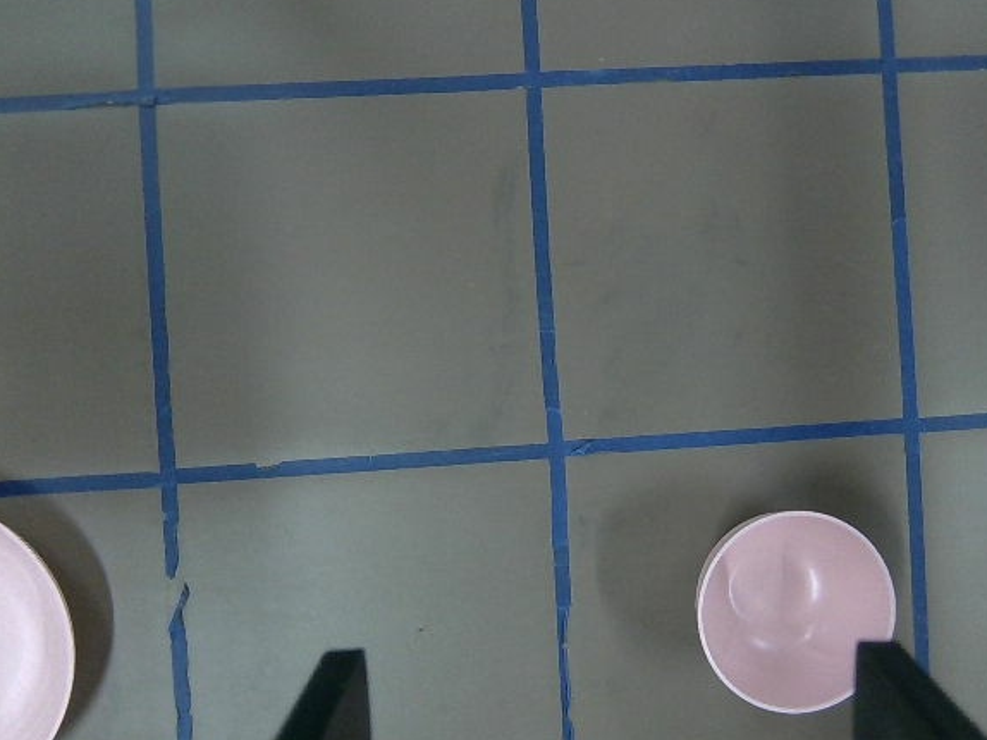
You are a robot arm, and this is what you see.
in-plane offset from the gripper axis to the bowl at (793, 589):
145 mm to the right, 118 mm down
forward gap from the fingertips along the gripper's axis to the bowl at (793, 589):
351 mm
